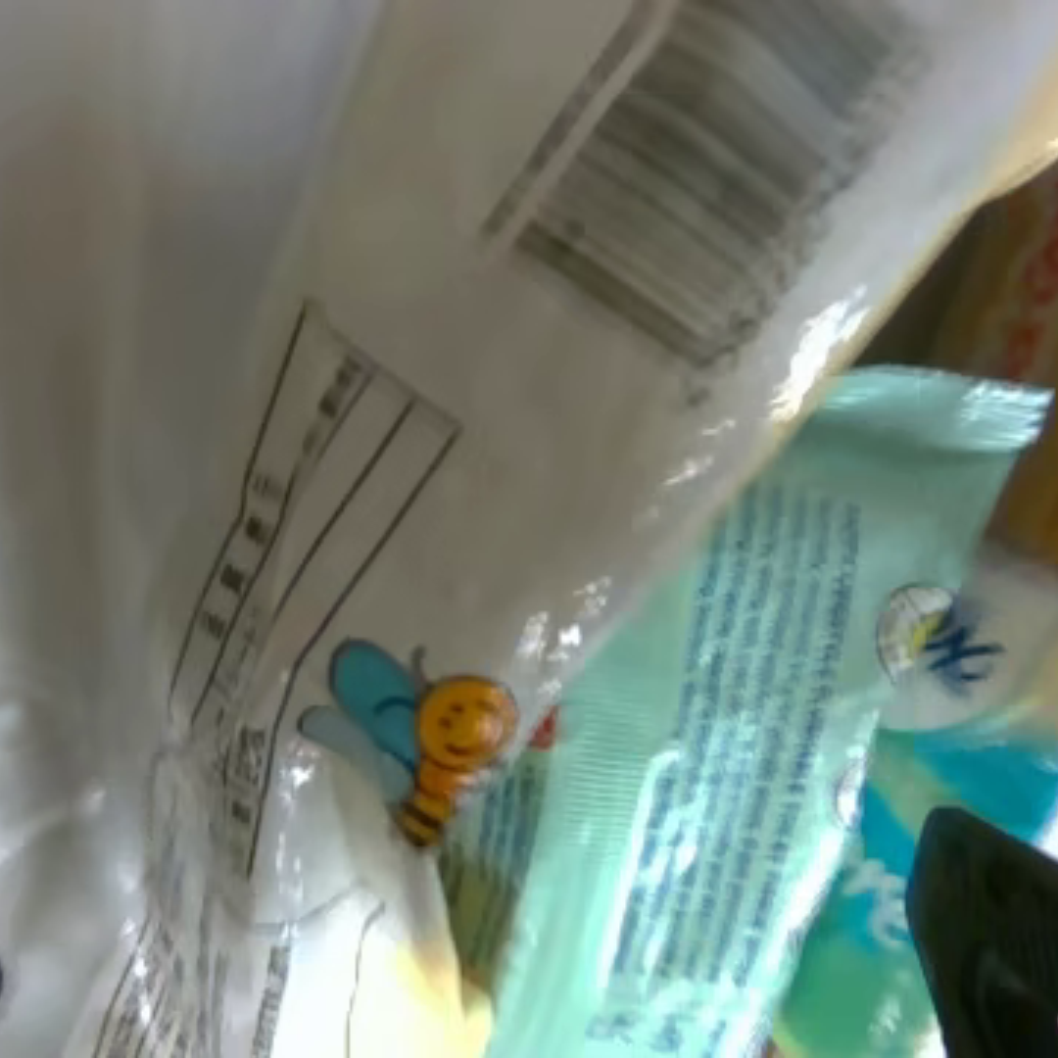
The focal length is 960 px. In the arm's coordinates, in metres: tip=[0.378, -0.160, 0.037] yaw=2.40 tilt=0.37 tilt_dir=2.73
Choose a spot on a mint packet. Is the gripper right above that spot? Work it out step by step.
Mint packet: at (768, 621)
Where the gripper would land: (328, 659)
Offset right in the picture ≈ 0.036 m
Offset up in the picture ≈ 0.022 m
Picture right, in the arm's axes = (cos(yaw), sin(yaw)) = (cos(2.40), sin(2.40)) = (-0.737, 0.675)
Picture up, in the arm's axes = (-sin(yaw), cos(yaw)) = (-0.675, -0.737)
Move = offset right * picture right + offset up * picture up = 0.036 * (-0.737, 0.675) + 0.022 * (-0.675, -0.737) = (-0.041, 0.008) m
New position = tip + move = (0.378, -0.160) + (-0.041, 0.008) = (0.337, -0.152) m
Distance to move = sqrt((-0.041)^2 + 0.008^2) = 0.042 m
Lined up (within 0.02 m)? 0.042 >= 0.02, so no
